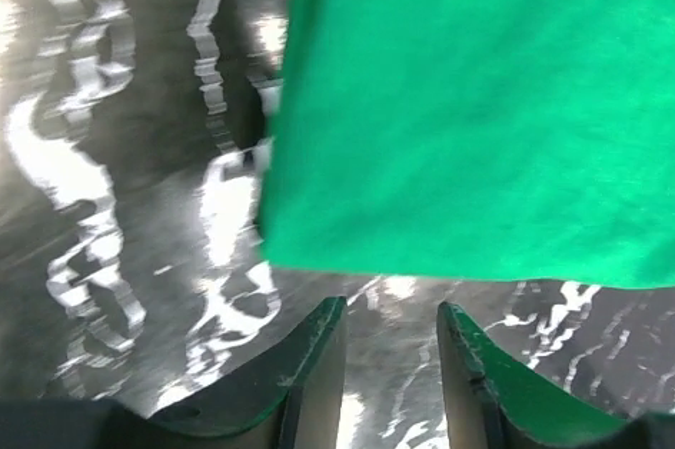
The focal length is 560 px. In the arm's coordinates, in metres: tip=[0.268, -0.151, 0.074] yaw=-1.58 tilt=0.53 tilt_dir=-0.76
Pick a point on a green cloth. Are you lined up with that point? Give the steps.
Green cloth: pixel (538, 82)
Going straight down, the gripper lands at: (340, 235)
Gap right in the picture ≈ 0.071 m
Gap up in the picture ≈ 0.047 m
Picture right, in the arm's axes = (cos(yaw), sin(yaw)) = (cos(-1.58), sin(-1.58)) = (-0.009, -1.000)
Picture up, in the arm's axes = (-sin(yaw), cos(yaw)) = (1.000, -0.009)
Move = gap right × picture right + gap up × picture up = 0.071 × (-0.009, -1.000) + 0.047 × (1.000, -0.009) = (0.046, -0.071) m
New position = tip + move = (0.268, -0.151) + (0.046, -0.071) = (0.314, -0.222) m
Length of the move = √(0.046² + (-0.071)²) = 0.085 m
Lined up (within 0.02 m)? 0.085 ≥ 0.02, so no
